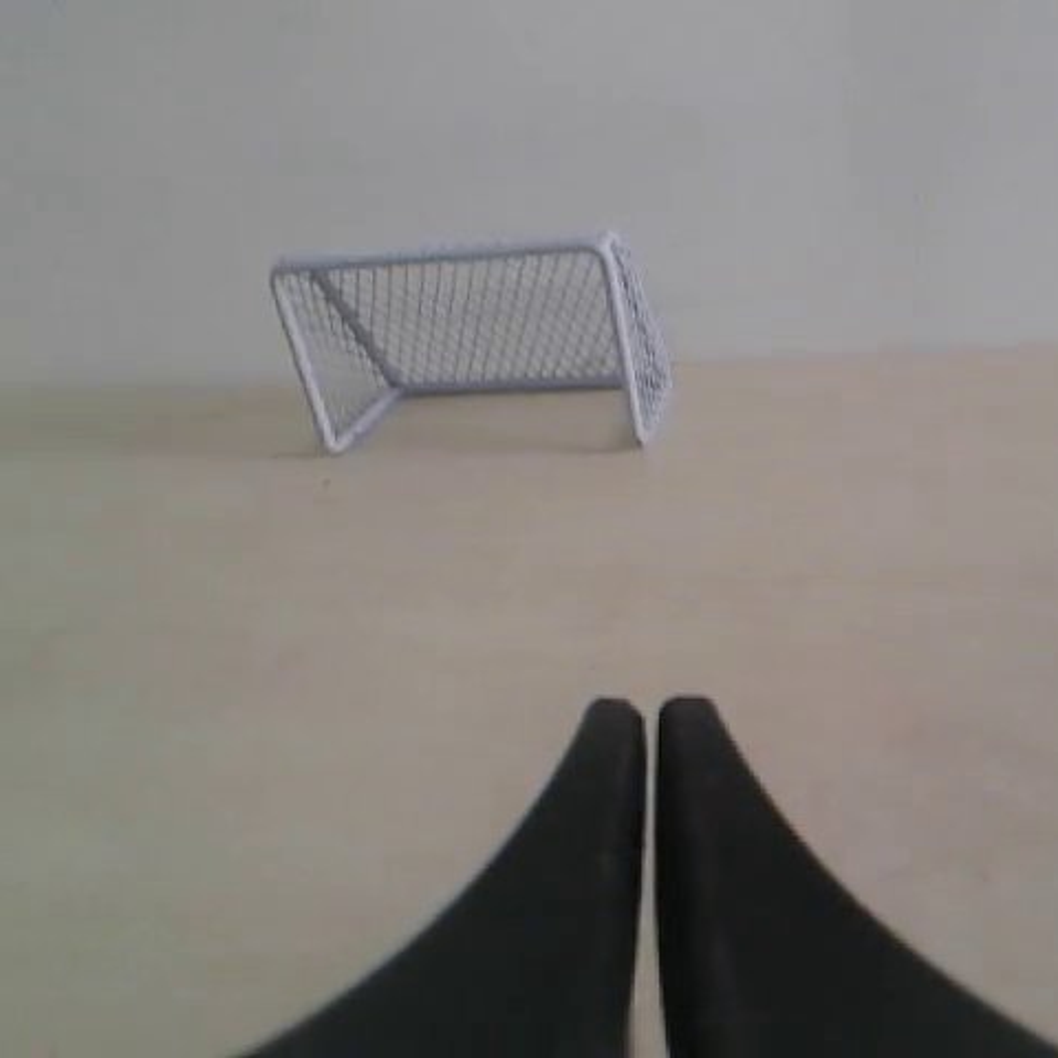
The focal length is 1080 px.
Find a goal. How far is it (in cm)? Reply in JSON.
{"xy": [512, 318], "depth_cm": 70.1}
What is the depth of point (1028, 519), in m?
0.501
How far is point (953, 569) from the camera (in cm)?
47.4
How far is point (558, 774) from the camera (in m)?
0.097
